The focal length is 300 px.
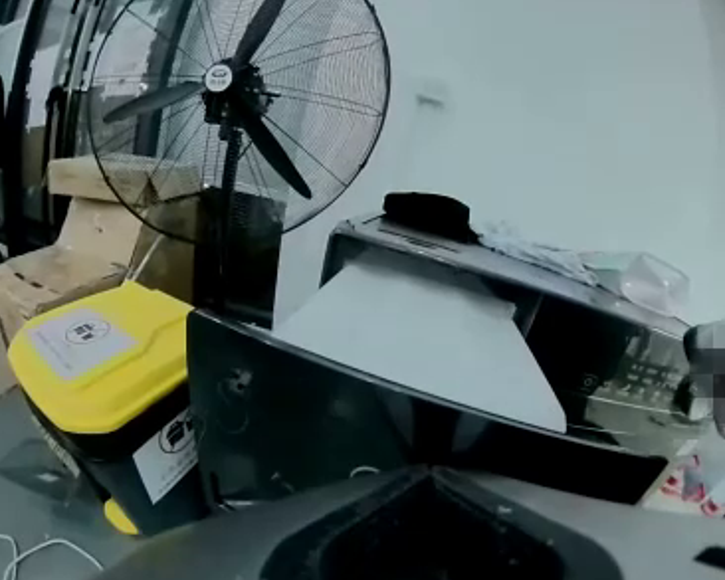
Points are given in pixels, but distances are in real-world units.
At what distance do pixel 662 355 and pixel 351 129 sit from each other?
791 millimetres

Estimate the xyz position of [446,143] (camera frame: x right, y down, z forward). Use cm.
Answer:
(25.6, -48.3, 90.0)

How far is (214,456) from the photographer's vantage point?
133 millimetres

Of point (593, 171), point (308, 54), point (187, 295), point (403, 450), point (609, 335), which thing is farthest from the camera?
point (187, 295)

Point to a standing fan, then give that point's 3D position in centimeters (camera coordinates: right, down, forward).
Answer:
(240,103), at (-31.6, -46.0, 68.9)

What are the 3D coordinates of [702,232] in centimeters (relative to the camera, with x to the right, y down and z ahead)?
(139.2, -28.8, 75.8)

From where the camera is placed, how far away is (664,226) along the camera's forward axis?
798mm

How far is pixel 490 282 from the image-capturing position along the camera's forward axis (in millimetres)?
269

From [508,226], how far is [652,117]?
945 mm

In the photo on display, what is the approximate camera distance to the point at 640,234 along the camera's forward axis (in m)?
0.831

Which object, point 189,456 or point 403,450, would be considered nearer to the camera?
point 403,450

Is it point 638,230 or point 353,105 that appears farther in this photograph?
point 638,230

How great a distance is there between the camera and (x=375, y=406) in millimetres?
108

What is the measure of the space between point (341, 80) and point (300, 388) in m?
0.827

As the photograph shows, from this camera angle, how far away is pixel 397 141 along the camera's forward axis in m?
0.929

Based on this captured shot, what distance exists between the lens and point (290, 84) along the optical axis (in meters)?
0.719

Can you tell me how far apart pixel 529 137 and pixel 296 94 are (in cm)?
72.5

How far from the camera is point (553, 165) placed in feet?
2.771
